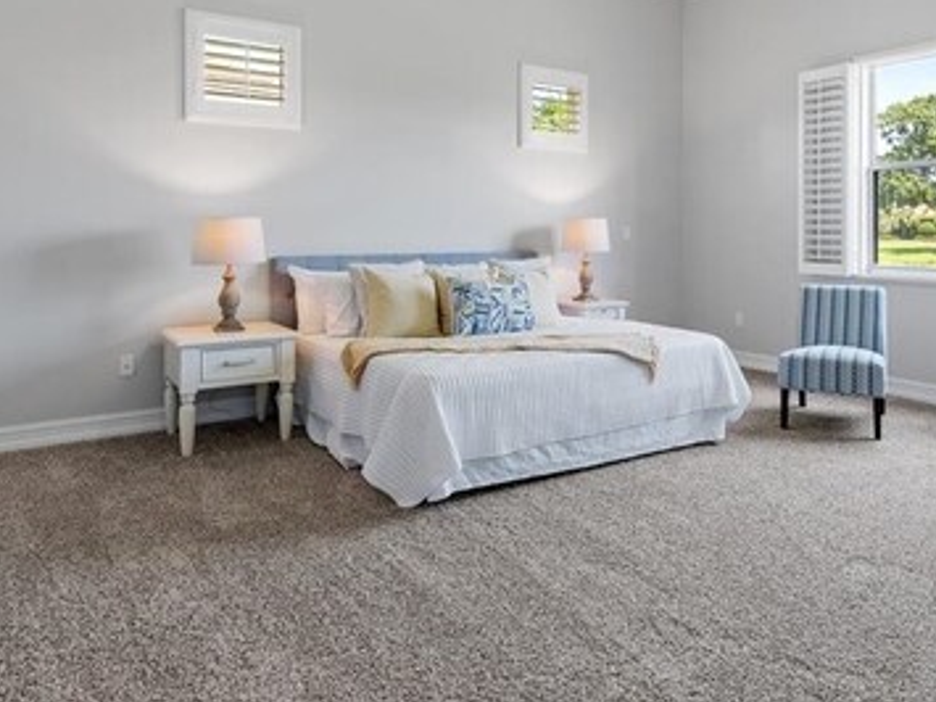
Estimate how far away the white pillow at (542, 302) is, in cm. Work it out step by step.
Endpoints: (536, 269), (550, 327)
Actual size ≈ 37.9 cm
Size in the image = sqrt((550 - 536)^2 + (327 - 269)^2) = 60 px
Focal length ≈ 810 px
Distance = focal length * actual size / size in the image = 810 * 37.9 / 60 = 511.6 cm
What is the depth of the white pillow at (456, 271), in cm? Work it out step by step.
Endpoints: (426, 269), (487, 268)
Actual size ≈ 37.4 cm
Size in the image = sqrt((487 - 426)^2 + (269 - 268)^2) = 61 px
Distance = focal length * actual size / size in the image = 810 * 37.4 / 61 = 496.6 cm
